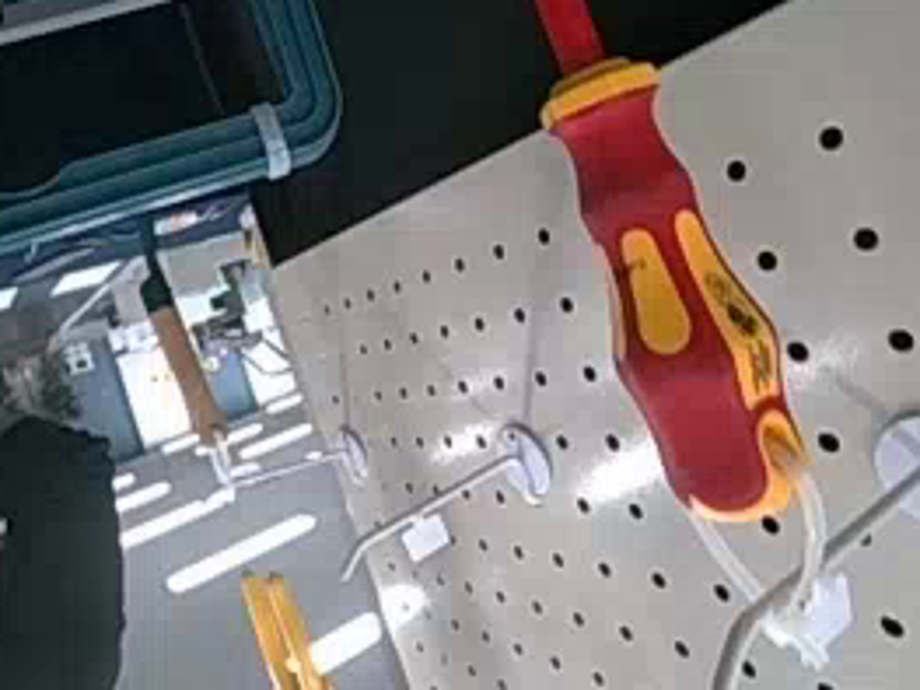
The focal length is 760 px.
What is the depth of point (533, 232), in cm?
30.9
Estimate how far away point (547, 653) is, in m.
0.38
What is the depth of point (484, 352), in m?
0.35
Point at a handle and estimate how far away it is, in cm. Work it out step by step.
Location: (690, 327)
Edge pixels: (571, 82), (772, 514)
Size in the image = sqrt((772 - 571)**2 + (514 - 82)**2) = 476 px
Actual size ~ 9.6 cm
Depth = focal length * actual size / size in the image = 760 * 9.6 / 476 = 15.3 cm
